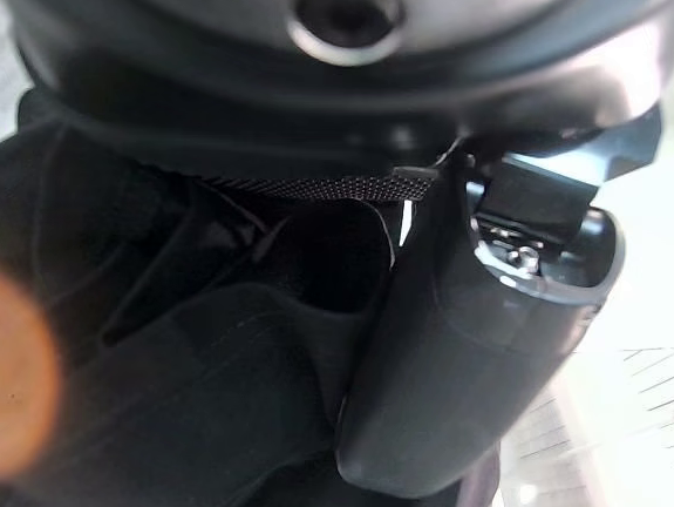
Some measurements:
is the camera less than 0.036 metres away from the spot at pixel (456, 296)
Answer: no
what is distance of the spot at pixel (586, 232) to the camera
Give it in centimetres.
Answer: 5.8
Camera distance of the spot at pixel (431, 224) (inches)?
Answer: 2.4
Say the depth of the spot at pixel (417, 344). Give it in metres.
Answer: 0.063
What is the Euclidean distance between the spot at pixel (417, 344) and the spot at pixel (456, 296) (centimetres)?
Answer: 1.3
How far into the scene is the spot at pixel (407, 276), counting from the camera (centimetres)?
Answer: 6.6
